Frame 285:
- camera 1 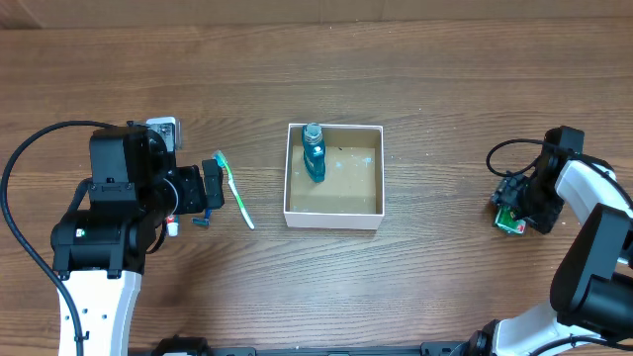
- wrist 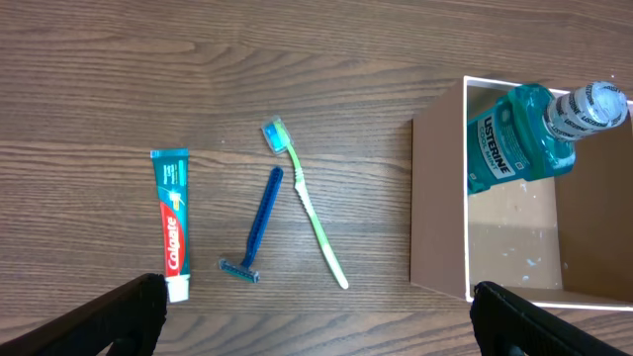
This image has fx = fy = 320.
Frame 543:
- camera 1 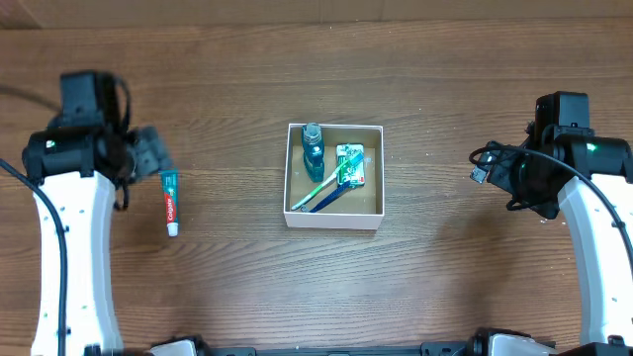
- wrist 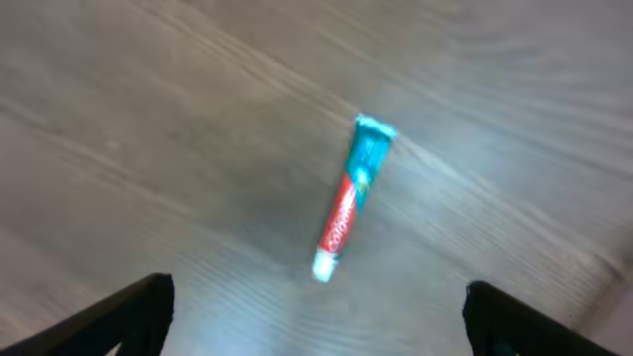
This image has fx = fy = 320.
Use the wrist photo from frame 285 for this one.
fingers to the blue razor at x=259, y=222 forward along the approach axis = 19.7 cm
